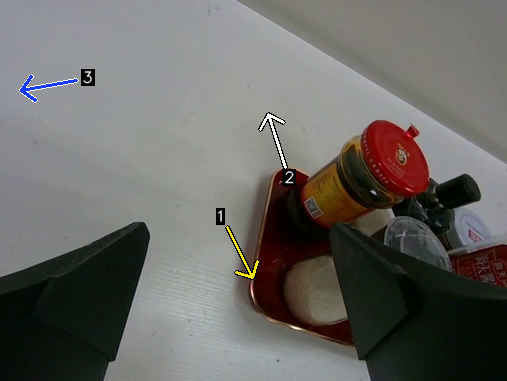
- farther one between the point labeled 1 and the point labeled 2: the point labeled 2
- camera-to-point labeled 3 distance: 27.0 centimetres
